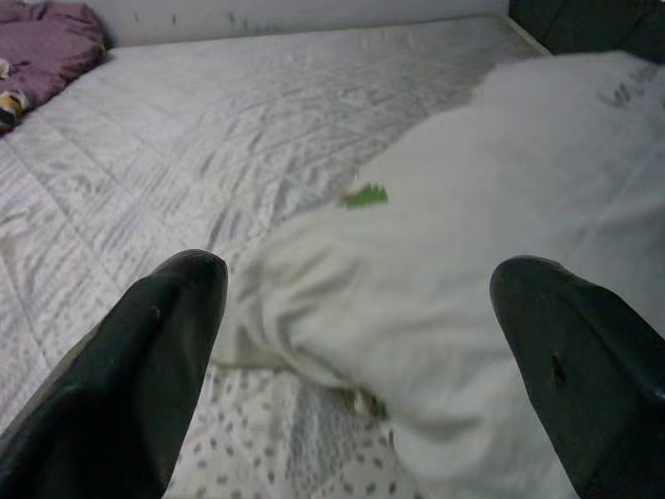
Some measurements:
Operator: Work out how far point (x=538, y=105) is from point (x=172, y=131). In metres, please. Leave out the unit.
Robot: 0.682
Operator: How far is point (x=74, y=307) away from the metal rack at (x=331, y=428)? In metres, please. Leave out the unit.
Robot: no metal rack in this image
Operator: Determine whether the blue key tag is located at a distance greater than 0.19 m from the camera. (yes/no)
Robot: blue key tag not found
